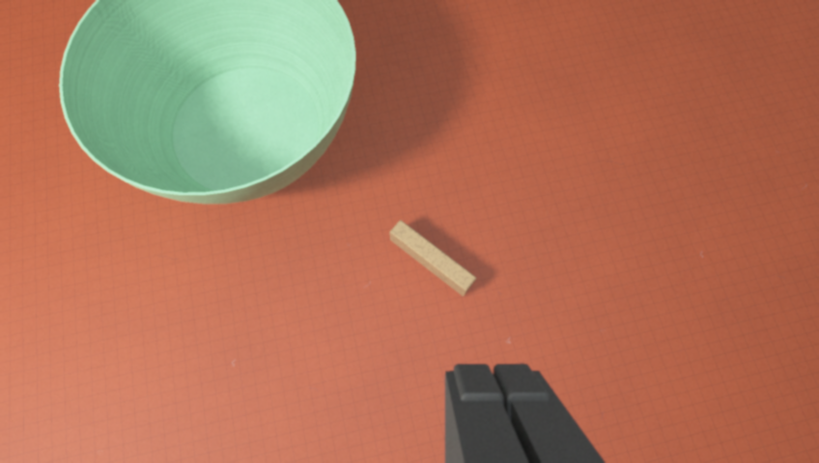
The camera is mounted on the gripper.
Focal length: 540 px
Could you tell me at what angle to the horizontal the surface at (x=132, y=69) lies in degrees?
67
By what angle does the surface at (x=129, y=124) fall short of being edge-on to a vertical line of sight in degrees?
26
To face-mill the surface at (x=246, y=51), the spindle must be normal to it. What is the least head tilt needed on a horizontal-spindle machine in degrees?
31
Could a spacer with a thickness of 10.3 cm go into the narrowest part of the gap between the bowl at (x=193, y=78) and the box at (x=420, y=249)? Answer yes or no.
No.
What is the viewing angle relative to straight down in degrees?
19
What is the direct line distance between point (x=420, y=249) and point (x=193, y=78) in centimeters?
21.9
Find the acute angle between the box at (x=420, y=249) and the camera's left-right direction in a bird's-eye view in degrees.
39
